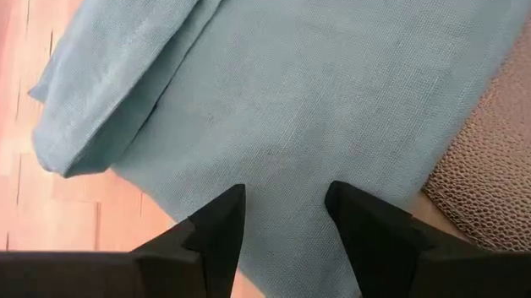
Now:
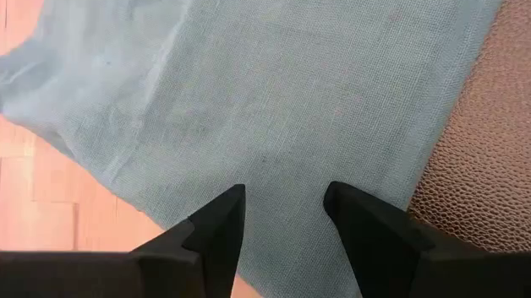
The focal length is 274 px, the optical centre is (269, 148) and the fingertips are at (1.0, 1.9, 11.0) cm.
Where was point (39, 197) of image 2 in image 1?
[60, 196]
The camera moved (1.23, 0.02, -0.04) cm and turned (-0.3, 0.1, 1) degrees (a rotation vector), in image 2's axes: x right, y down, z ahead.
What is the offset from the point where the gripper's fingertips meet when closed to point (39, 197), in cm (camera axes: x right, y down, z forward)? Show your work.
Same point in image 1: (60, 196)
Lens distortion: small
Corrected for the turn = (60, 196) rotated by (0.3, -0.1, -1) degrees = (60, 198)
Parallax in x = 60 - 39 = 21 px
Pixels from centre = 60 - 269 = -209 px
Depth = (focal length × move right - pixels from centre × move ahead) / parallax = (274 × 1.23 - (-209) × (-0.04)) / 21 = (337.02 - 8.36) / 21 = 328.66 / 21 = 15.7 cm
Right of the camera ≈ -13.4 cm
Down from the camera ≈ 2.9 cm
Offset = (right, down, depth) - fingertips = (-13.4, 2.9, 15.7) - (1.0, 1.9, 11.0) = (-14.4, 1.0, 4.7) cm
Would closing now pinch that exact spot? no
